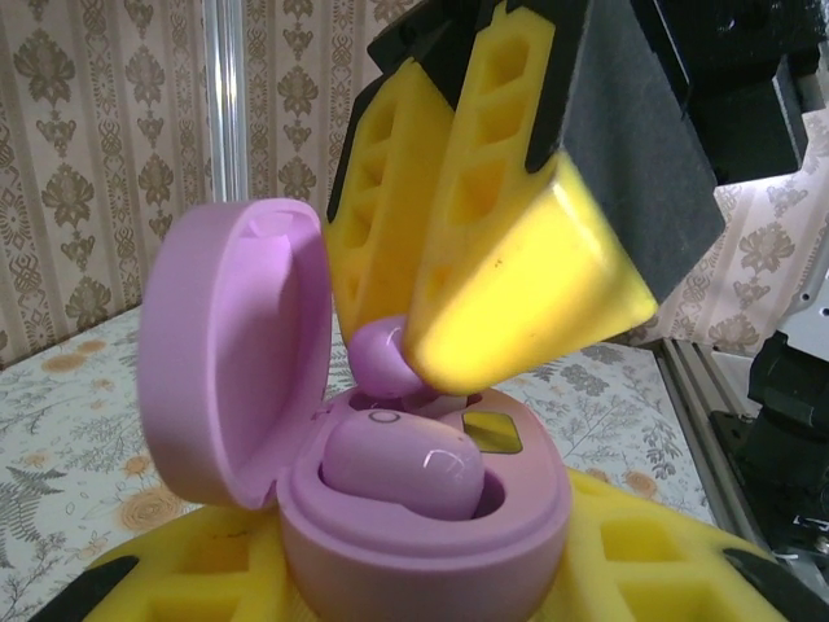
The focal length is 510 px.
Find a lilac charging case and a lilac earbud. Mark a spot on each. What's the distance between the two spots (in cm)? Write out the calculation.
Lilac charging case: pixel (235, 340), depth ≈ 6.5 cm
Lilac earbud: pixel (409, 460), depth ≈ 6.0 cm
Offset across the image ≈ 2.7 cm
Depth offset = 6.5 − 6.0 = 0.5 cm
Total distance = √(offset across the image² + depth offset²) = √(2.7² + 0.5²) = 2.7 cm
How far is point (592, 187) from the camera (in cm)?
7.1
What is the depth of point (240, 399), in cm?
6.6
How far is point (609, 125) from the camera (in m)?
0.074
